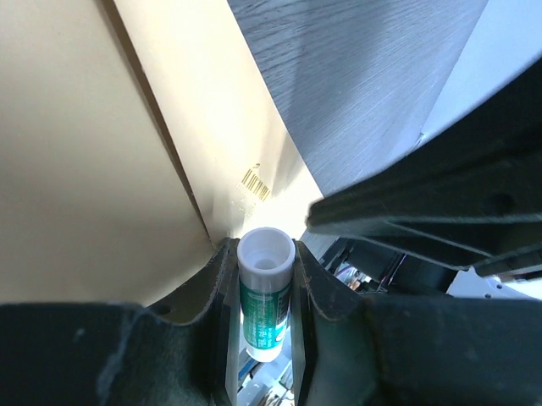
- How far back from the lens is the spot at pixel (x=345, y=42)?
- Approximately 151 millimetres
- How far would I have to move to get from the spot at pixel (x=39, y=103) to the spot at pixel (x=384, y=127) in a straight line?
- Approximately 297 millimetres
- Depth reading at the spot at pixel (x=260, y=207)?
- Approximately 163 millimetres
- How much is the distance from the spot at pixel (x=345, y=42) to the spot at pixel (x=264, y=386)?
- Approximately 573 millimetres
